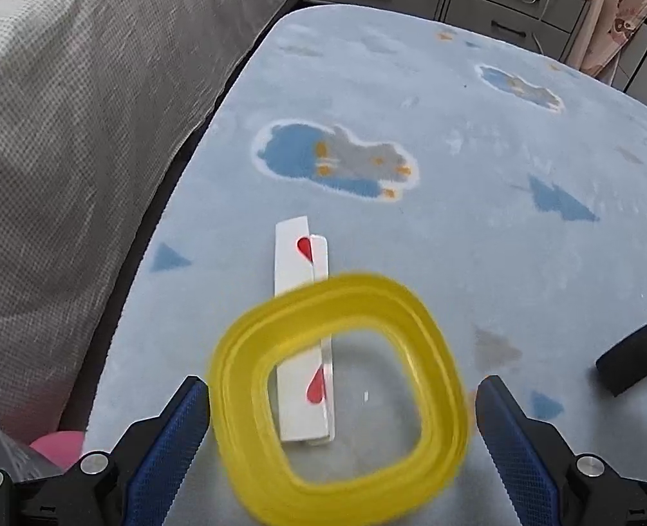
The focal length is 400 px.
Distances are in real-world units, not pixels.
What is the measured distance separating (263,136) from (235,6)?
2.202 ft

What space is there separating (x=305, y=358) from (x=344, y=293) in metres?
0.026

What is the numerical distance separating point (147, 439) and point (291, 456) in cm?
5.7

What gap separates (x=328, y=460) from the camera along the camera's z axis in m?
0.123

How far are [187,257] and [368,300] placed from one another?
8.5cm

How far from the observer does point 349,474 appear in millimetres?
121

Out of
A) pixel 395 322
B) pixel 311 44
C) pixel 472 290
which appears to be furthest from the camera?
pixel 311 44

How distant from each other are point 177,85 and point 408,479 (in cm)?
66.2

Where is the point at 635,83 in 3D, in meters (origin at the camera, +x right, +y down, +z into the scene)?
(1.028, -0.631, 0.922)

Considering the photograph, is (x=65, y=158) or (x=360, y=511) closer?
(x=360, y=511)

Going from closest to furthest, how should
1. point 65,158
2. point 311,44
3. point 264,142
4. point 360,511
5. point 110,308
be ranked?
point 360,511, point 264,142, point 311,44, point 65,158, point 110,308

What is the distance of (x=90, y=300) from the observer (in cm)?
48.8

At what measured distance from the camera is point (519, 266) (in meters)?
0.179

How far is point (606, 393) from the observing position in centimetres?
14.4

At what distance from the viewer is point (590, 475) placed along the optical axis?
61mm

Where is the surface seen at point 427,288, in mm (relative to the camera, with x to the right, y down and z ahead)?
(45, 11, 166)

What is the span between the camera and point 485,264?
0.584 ft

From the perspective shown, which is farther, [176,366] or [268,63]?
[268,63]

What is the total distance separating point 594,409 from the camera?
0.139 meters

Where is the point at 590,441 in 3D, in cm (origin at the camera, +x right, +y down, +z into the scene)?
(11.5, 7.6, 13.0)

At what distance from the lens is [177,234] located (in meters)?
0.170

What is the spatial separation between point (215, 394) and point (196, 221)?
8.8cm

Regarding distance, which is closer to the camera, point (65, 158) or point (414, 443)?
point (414, 443)
